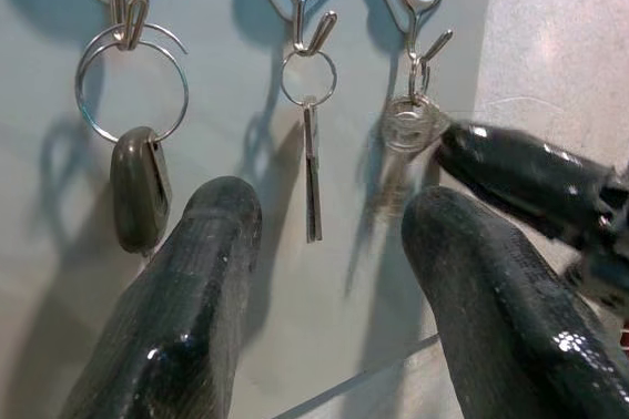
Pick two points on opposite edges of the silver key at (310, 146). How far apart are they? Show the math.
Actual size ≈ 5.3 cm
Opposite edges: (308, 96), (315, 239)
Size in pixels = √((315 − 308)² + (239 − 96)²) = 143 px
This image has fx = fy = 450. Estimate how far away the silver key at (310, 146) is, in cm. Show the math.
Depth = focal length × actual size / size in pixels = 450 × 5.3 / 143 = 16.7 cm
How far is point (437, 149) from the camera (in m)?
0.220
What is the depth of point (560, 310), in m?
0.060
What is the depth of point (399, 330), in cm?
24.6
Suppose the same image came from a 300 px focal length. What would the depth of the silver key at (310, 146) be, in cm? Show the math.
Depth = focal length × actual size / size in pixels = 300 × 5.3 / 143 = 11.1 cm
